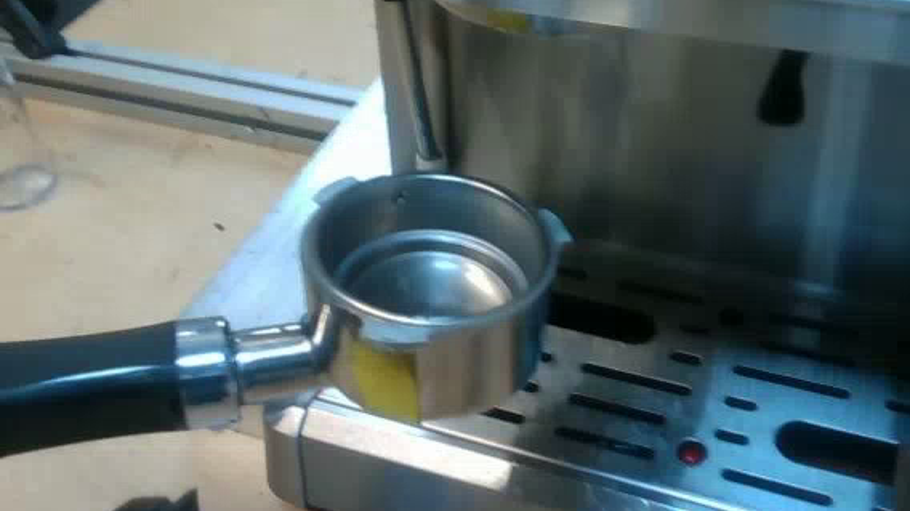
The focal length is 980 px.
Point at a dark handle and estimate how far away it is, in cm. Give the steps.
Pixel: (90, 386)
Edge pixels: (81, 337), (94, 437)
Size in the image = √((94 − 81)² + (437 − 337)²) = 101 px
True size ≈ 2.4 cm
Depth = focal length × true size / size in the image = 980 × 2.4 / 101 = 23.3 cm
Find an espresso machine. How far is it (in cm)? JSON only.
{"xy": [763, 117], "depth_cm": 27.0}
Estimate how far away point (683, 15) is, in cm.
21.0
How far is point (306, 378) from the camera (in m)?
0.24
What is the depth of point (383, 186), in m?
0.26
